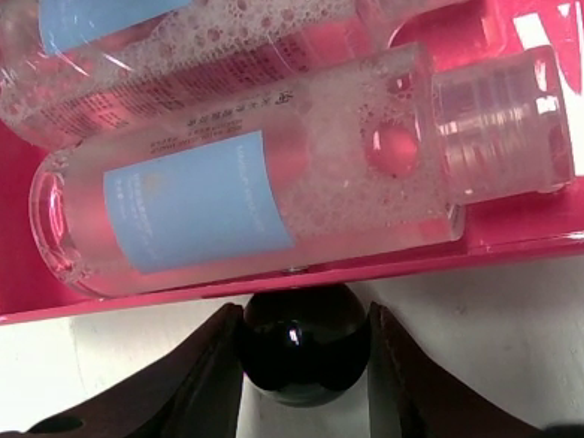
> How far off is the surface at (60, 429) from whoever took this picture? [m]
Around 0.072 m.
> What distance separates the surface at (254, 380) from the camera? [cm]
Somewhere near 12.7 cm.
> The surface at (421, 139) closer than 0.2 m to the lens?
Yes
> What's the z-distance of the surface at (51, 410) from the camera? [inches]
That's 7.5 in.
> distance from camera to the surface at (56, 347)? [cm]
It's about 19.3 cm away.
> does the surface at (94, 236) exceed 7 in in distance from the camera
No
